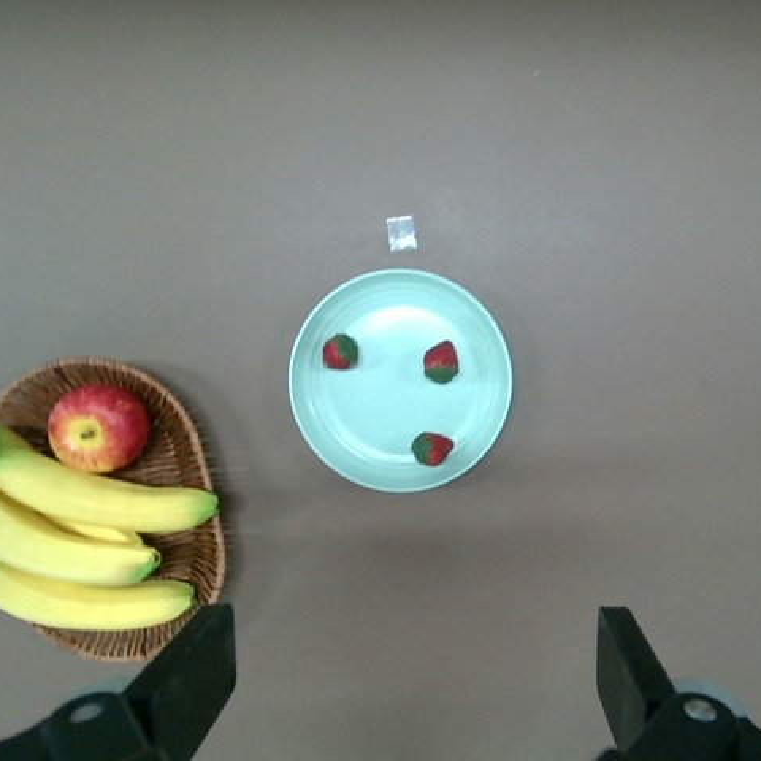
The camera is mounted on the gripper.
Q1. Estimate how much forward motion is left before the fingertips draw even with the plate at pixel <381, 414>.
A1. 401 mm

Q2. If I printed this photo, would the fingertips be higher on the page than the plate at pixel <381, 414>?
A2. no

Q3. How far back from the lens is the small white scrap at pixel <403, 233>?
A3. 556 mm

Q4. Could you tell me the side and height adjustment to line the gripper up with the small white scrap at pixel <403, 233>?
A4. 39 mm left, 166 mm up

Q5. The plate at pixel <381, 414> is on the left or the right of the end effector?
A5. left

